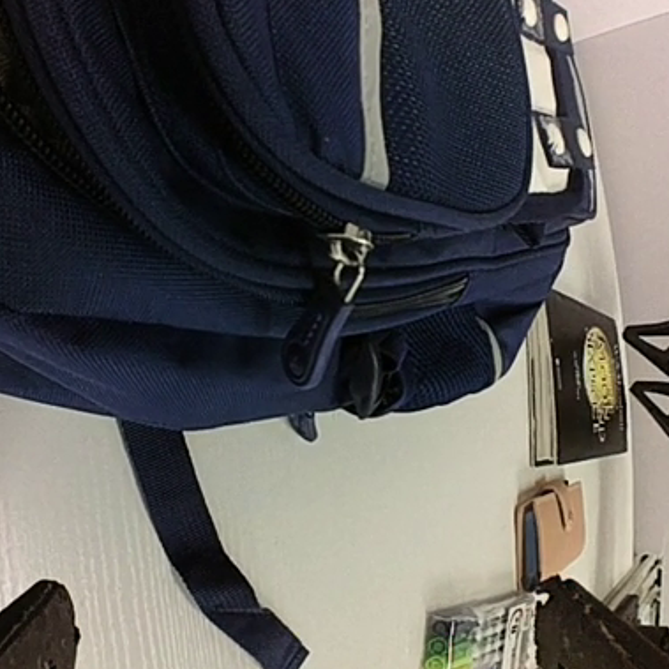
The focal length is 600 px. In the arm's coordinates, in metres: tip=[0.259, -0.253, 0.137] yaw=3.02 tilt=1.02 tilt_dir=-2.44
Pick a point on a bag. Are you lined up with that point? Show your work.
Bag: at (165, 166)
Spot straight below the gripper: (21, 521)
Offset right in the image ≈ -0.028 m (as if seen from straight overhead; perspective puts the point's pixel right of the landing spot)
Offset up in the image ≈ 0.074 m
Image right, in the arm's axes = (cos(yaw), sin(yaw)) = (cos(3.02), sin(3.02)) = (-0.993, 0.121)
Image up, in the arm's axes = (-sin(yaw), cos(yaw)) = (-0.121, -0.993)
Move = offset right · image right + offset up · image up = -0.028 · (-0.993, 0.121) + 0.074 · (-0.121, -0.993) = (0.019, -0.077) m
Goal = tip + move = (0.259, -0.253) + (0.019, -0.077) = (0.278, -0.330) m
Distance to move = √(0.019² + (-0.077)²) = 0.079 m
Lined up (within 0.02 m)? 0.079 ≥ 0.02, so no
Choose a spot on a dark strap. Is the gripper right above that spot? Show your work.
Dark strap: at (216, 585)
Spot straight below the gripper: (21, 521)
Offset right in the image ≈ 0.077 m
Offset up in the image ≈ -0.028 m
Image right, in the arm's axes = (cos(yaw), sin(yaw)) = (cos(3.02), sin(3.02)) = (-0.993, 0.121)
Image up, in the arm's axes = (-sin(yaw), cos(yaw)) = (-0.121, -0.993)
Move = offset right · image right + offset up · image up = 0.077 · (-0.993, 0.121) + (-0.028) · (-0.121, -0.993) = (-0.073, 0.037) m
Goal = tip + move = (0.259, -0.253) + (-0.073, 0.037) = (0.186, -0.216) m
Distance to move = √((-0.073)² + 0.037²) = 0.082 m
Lined up (within 0.02 m)? 0.082 ≥ 0.02, so no
